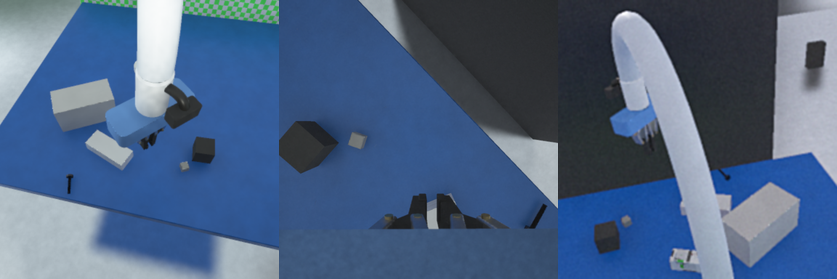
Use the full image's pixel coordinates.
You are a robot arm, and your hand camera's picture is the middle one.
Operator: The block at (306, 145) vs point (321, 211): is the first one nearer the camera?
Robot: Yes
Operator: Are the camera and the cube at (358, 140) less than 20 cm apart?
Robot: No
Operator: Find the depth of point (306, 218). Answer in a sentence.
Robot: Point (306, 218) sits about 34.3 cm away.
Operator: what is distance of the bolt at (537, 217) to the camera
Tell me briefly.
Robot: Looks like 33.3 cm.
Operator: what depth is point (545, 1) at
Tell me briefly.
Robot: Around 49.1 cm.
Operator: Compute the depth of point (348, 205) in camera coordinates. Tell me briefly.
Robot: 34.2 cm or so.
